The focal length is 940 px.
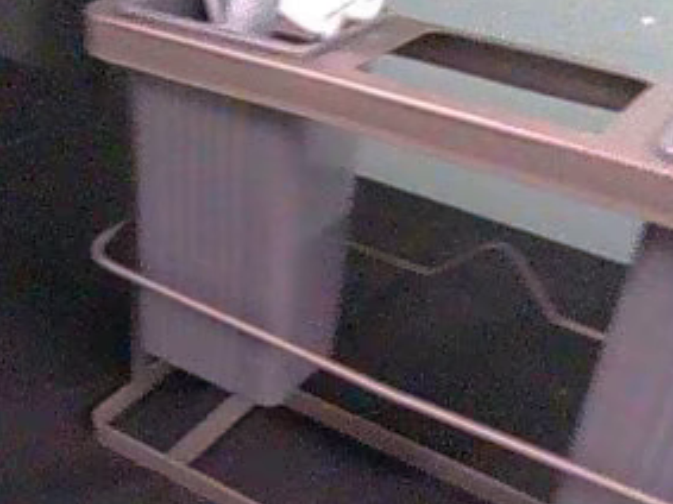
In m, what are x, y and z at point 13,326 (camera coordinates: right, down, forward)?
(-0.141, 0.032, 0.395)

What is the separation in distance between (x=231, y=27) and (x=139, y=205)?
0.203ft

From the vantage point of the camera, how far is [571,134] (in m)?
0.22

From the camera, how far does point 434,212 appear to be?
1.805ft

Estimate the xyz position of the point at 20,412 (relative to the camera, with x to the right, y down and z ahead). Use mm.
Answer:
(-123, 62, 350)

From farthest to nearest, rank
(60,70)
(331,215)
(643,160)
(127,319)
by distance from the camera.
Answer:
(60,70) > (127,319) > (331,215) > (643,160)

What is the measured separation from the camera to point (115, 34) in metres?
0.27

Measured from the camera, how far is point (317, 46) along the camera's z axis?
0.25 metres

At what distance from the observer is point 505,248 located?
0.52 meters

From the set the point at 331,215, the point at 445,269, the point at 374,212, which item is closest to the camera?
the point at 331,215

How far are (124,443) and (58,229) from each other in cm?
17.1

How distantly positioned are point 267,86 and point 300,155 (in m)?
0.03

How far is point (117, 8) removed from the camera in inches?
10.67

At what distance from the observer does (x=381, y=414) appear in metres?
0.37

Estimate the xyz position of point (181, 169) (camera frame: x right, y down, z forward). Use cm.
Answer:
(-4.7, -2.5, 28.4)

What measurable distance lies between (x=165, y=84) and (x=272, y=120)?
0.122 ft

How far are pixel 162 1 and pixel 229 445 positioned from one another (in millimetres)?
163

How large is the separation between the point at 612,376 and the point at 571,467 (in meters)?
0.03

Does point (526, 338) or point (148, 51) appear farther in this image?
point (526, 338)

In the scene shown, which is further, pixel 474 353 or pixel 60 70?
pixel 60 70

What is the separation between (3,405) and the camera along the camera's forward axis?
353mm

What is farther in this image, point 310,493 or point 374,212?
point 374,212

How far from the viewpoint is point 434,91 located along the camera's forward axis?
0.23 meters
